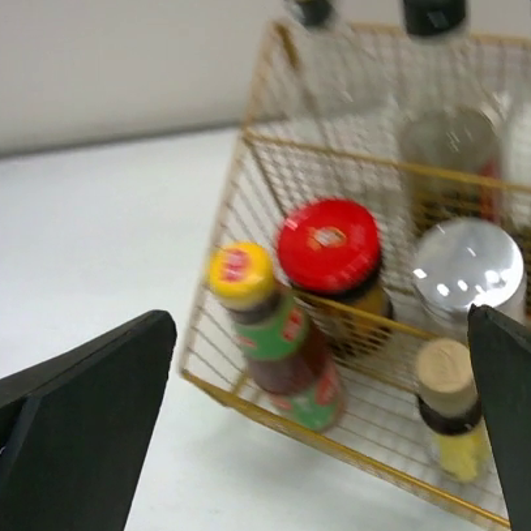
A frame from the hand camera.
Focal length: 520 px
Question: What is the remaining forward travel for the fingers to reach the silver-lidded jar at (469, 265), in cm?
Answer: 8.4 cm

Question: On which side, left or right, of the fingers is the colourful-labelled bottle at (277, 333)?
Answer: left

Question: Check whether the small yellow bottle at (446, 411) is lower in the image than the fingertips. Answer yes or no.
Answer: yes

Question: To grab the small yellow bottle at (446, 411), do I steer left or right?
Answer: right

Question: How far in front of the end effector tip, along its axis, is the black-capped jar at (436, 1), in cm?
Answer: 15.1 cm

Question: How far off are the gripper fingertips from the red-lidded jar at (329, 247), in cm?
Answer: 16.6 cm

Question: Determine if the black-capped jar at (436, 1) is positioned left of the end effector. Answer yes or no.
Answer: no

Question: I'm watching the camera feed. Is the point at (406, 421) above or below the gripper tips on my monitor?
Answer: below

